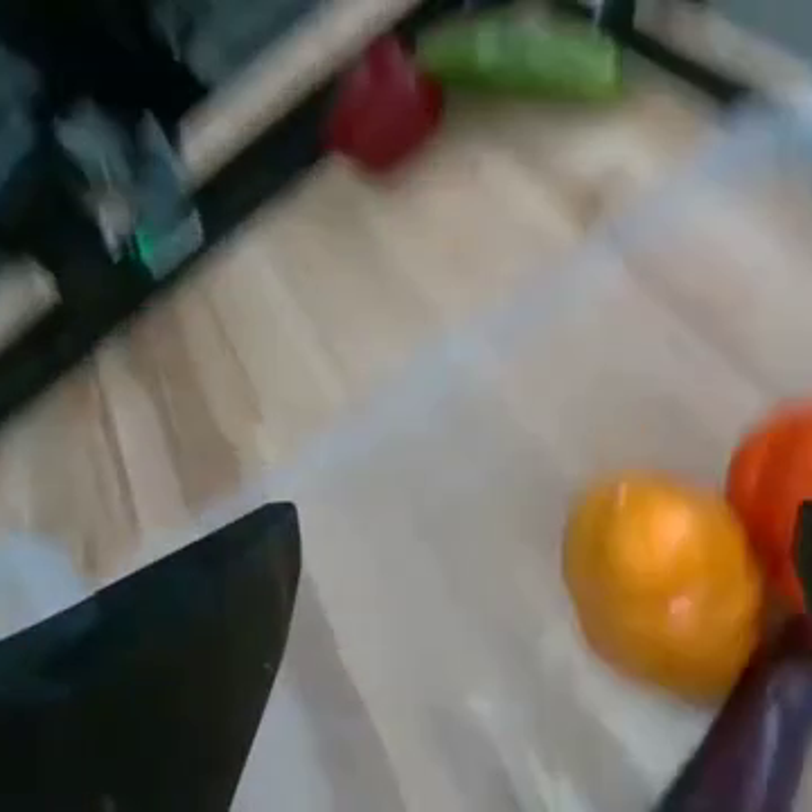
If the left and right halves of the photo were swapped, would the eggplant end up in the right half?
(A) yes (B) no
B
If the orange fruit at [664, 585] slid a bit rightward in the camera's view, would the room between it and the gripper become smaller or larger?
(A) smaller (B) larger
B
